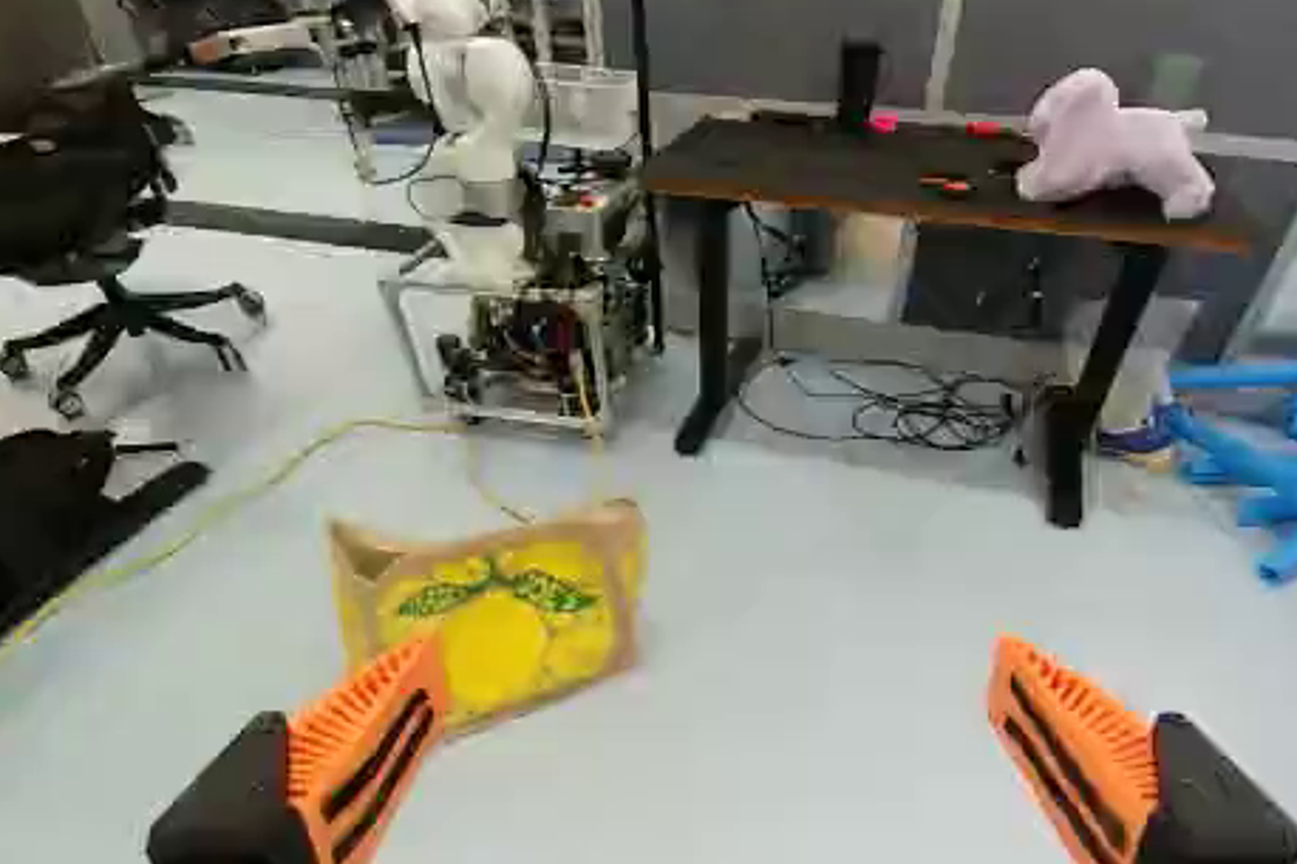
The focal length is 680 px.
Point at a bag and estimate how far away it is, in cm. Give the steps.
Location: (511, 616)
Edges: (340, 631), (634, 609)
Size in pixels = √((634 − 340)² + (631 − 609)²) = 295 px
Actual size ≈ 42.5 cm
Distance = focal length × actual size ÷ size in pixels = 680 × 42.5 ÷ 295 = 98.0 cm
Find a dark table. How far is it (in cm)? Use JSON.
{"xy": [811, 157], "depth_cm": 134.1}
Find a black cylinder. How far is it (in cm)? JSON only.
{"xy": [859, 83], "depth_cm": 143.2}
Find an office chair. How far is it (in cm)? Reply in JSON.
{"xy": [29, 89], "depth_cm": 146.9}
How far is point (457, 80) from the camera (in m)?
1.210
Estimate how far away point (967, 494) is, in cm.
153.5
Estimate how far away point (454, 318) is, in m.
1.871
